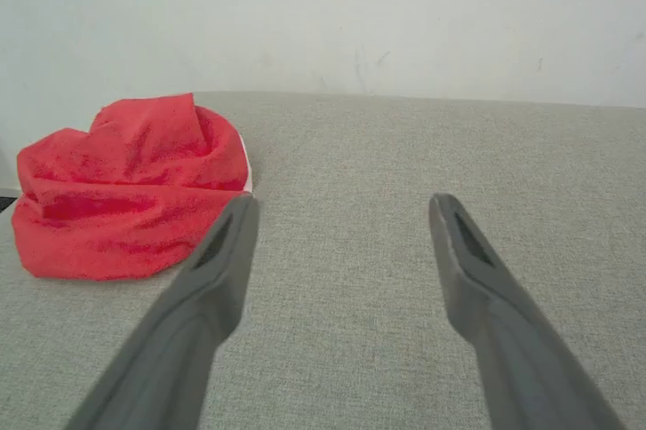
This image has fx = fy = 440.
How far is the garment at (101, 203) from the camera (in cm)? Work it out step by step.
Actual size ≈ 17.4 cm
Edges: (16, 246), (239, 136)
Size in the image = √((239 − 16)² + (246 − 136)²) = 249 px
Depth = focal length × actual size / size in the image = 440 × 17.4 / 249 = 30.7 cm
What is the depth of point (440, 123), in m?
0.447
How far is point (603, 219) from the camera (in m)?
0.308
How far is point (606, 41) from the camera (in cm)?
59.9
